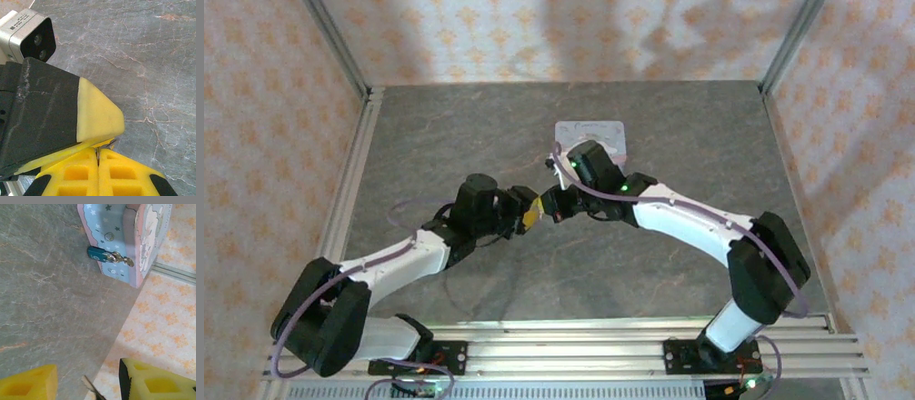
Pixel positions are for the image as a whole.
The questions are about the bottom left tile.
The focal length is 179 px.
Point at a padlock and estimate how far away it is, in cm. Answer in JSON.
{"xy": [99, 254], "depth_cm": 26.0}
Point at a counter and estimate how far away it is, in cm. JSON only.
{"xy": [10, 282], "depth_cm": 17.3}
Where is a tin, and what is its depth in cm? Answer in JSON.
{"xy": [102, 215], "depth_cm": 19.9}
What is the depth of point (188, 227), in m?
0.571
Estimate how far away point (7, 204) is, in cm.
14.0
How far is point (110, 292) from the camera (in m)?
0.437
